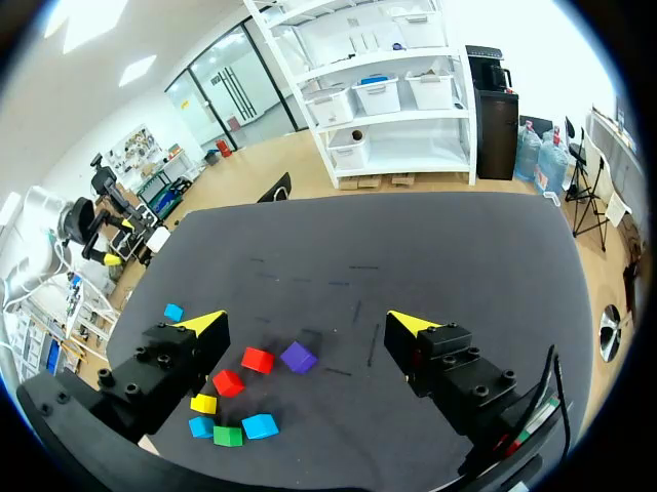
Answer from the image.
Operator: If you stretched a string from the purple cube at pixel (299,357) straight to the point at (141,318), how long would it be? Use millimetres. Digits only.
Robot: 553
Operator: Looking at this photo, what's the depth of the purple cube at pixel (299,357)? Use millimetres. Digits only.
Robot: 236
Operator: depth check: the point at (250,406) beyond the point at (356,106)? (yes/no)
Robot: no
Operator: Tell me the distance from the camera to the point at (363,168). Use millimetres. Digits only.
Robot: 1535
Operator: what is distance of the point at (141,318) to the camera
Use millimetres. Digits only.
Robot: 459
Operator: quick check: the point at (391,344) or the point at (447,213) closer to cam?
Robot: point at (391,344)
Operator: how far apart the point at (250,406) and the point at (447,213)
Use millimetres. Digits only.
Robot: 439
